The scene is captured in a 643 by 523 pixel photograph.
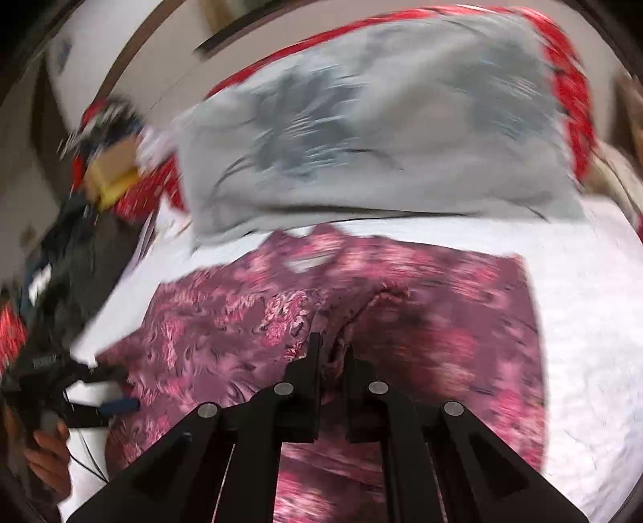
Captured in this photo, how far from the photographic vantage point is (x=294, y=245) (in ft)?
0.949

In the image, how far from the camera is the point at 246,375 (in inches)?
7.20

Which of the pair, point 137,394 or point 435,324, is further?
point 137,394

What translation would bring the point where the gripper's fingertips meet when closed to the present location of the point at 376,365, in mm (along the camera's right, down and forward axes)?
(36, 30, 40)

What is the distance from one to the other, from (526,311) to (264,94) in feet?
1.278

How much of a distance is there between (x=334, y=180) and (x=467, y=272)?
0.622ft

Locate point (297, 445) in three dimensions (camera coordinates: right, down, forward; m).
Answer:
(-0.020, 0.119, 0.142)

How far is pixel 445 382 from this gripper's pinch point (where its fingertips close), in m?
0.089

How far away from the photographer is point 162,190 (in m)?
0.610

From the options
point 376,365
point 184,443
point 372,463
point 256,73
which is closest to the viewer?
point 184,443

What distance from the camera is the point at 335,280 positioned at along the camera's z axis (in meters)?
0.236

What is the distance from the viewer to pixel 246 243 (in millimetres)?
377

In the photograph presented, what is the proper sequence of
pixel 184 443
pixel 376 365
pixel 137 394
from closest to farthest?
pixel 184 443 → pixel 376 365 → pixel 137 394

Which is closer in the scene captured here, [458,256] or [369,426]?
[369,426]

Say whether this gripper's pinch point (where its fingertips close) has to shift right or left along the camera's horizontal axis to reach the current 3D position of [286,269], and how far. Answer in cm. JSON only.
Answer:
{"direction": "left", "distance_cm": 4.4}

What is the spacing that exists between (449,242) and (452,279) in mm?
66

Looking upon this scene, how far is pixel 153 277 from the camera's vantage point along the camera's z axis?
17.11 inches

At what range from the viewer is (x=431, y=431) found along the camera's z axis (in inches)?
2.40

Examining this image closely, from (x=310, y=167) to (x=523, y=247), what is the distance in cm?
26.9

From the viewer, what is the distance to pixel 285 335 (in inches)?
8.05

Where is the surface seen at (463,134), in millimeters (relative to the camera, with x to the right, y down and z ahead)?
(149, -153, 206)

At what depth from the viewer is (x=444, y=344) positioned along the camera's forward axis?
0.530ft

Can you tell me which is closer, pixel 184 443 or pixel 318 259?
pixel 184 443

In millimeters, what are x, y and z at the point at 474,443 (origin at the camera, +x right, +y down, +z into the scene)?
(43, 48, 49)

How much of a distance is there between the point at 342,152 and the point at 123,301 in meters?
0.544

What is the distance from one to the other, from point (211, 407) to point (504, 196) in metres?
0.325

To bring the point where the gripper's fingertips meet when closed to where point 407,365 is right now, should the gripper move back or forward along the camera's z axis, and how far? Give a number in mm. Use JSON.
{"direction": "forward", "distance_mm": 32}
